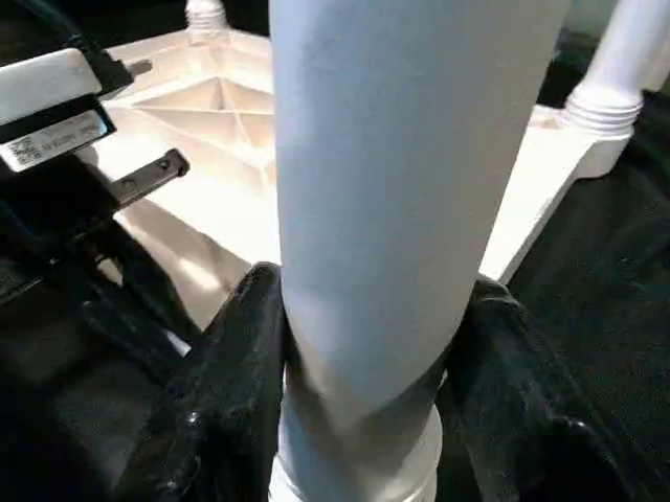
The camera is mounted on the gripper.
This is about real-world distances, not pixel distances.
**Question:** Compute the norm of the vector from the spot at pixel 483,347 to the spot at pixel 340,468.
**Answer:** 4.1 cm

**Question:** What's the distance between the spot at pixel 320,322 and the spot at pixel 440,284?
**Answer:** 2.0 cm

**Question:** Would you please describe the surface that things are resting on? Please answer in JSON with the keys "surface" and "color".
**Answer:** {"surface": "dark, cloth-like covering", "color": "black"}

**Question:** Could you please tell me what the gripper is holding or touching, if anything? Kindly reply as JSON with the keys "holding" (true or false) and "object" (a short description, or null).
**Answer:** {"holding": true, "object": "thick white tube"}

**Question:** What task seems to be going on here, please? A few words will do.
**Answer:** Assembling a small table or stool

